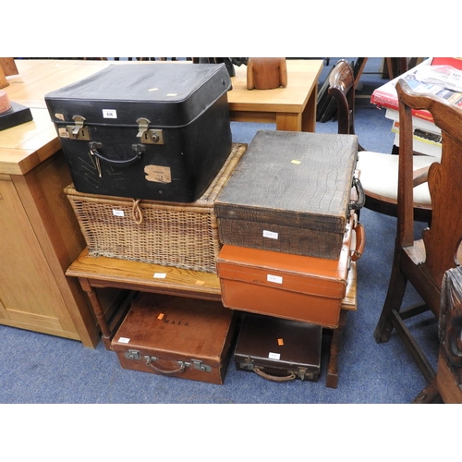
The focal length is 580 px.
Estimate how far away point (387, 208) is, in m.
2.228
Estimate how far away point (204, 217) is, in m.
1.825
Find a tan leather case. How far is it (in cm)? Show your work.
Position in the image: (285, 283)
Opposite edges: (219, 277), (346, 287)
Span in pixels = √((346 − 219)² + (287 − 277)²) = 127 px
Physical span ≈ 38.0 cm
Depth = focal length × physical span / span in pixels = 580 × 38.0 / 127 = 173.5 cm
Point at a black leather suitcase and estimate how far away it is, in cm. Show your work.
Position in the image: (145, 128)
Opposite edges: (58, 134), (228, 125)
Span in pixels = √((228 − 58)² + (134 − 125)²) = 170 px
Physical span ≈ 51.0 cm
Depth = focal length × physical span / span in pixels = 580 × 51.0 / 170 = 174.0 cm
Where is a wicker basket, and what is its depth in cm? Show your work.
Position in the image: (155, 224)
Opposite edges: (81, 230), (216, 221)
Span in pixels = √((216 − 81)² + (230 − 221)²) = 135 px
Physical span ≈ 45.0 cm
Depth = focal length × physical span / span in pixels = 580 × 45.0 / 135 = 193.3 cm
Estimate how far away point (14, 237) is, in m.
2.007
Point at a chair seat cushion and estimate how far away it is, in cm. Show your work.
Position in the image: (388, 175)
Opposite edges: (357, 166), (427, 185)
Span in pixels = √((427 − 357)² + (185 − 166)²) = 73 px
Physical span ≈ 29.1 cm
Depth = focal length × physical span / span in pixels = 580 × 29.1 / 73 = 231.2 cm
